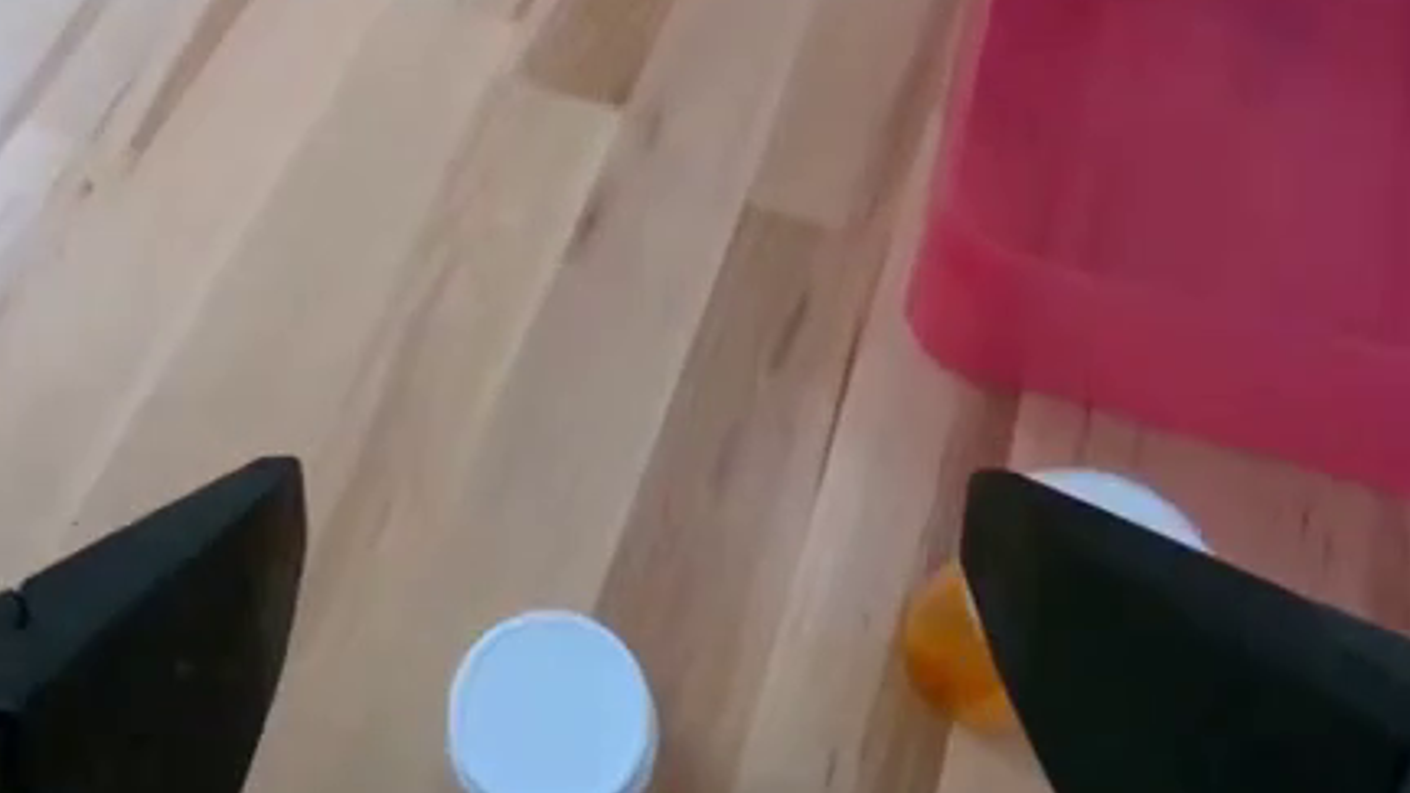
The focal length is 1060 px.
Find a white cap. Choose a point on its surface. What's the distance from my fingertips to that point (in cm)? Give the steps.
Where the fingertips would meet: pixel (653, 523), depth: about 11.0 cm
White cap: pixel (553, 716), depth: about 18.4 cm
Ahead = object depth - fingertip depth = 18.4 - 11.0 = 7.4 cm
Right of the fingertips: about -1.1 cm
Down from the fingertips: about 4.7 cm
Total distance = sqrt(ahead^2 + right^2 + down^2) = sqrt(7.4^2 + (-1.1)^2 + 4.7^2) = 8.8 cm
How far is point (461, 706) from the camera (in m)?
0.185
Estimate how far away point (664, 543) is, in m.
0.272
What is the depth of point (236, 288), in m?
0.309
